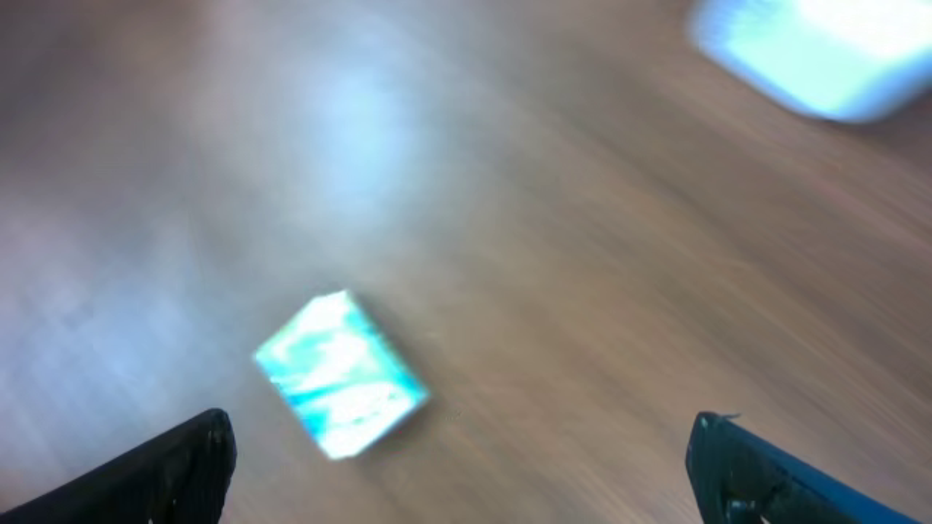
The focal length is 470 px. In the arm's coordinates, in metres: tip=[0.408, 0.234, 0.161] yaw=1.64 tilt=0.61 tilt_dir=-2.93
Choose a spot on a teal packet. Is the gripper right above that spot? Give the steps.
Teal packet: at (351, 390)
Going straight down, the gripper lands at: (494, 376)
Gap right in the image ≈ -0.075 m
Gap up in the image ≈ -0.007 m
Image right, in the arm's axes = (cos(yaw), sin(yaw)) = (cos(1.64), sin(1.64)) = (-0.069, 0.998)
Image up, in the arm's axes = (-sin(yaw), cos(yaw)) = (-0.998, -0.069)
Move = gap right · image right + gap up · image up = -0.075 · (-0.069, 0.998) + (-0.007) · (-0.998, -0.069) = (0.012, -0.074) m
Target = tip + move = (0.408, 0.234) + (0.012, -0.074) = (0.420, 0.160) m
Length of the move = √(0.012² + (-0.074)²) = 0.075 m
Lined up (within 0.02 m)? 0.075 ≥ 0.02, so no
